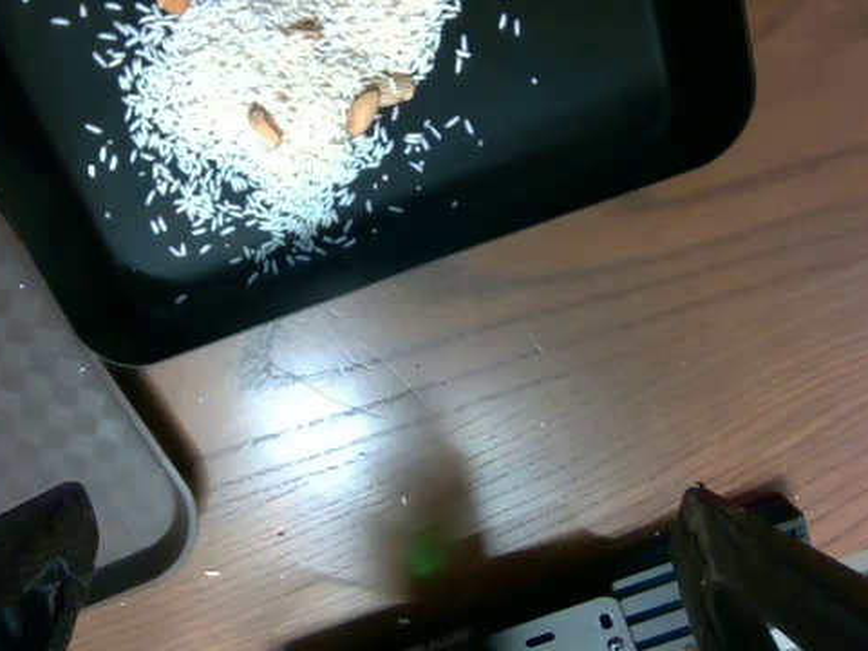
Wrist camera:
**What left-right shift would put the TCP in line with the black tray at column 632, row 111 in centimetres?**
Should be 10.8 centimeters to the right.

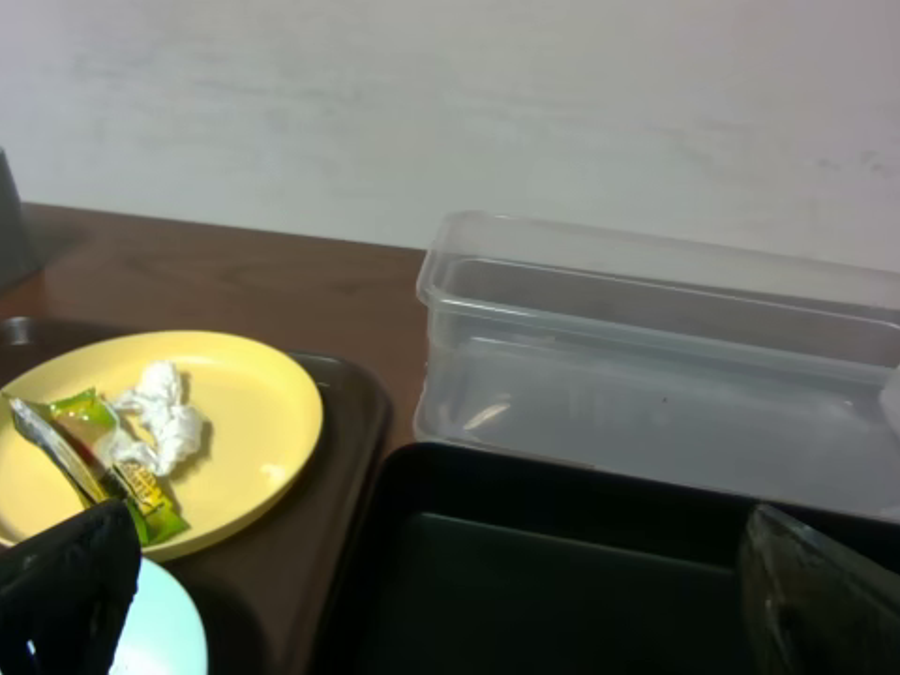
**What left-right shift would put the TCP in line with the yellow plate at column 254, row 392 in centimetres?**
Should be 11.2 centimeters to the left.

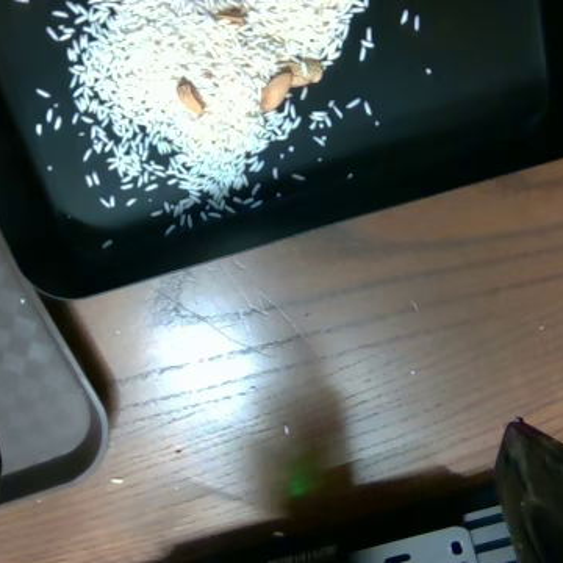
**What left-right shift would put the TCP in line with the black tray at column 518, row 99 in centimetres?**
Should be 13.2 centimeters to the right.

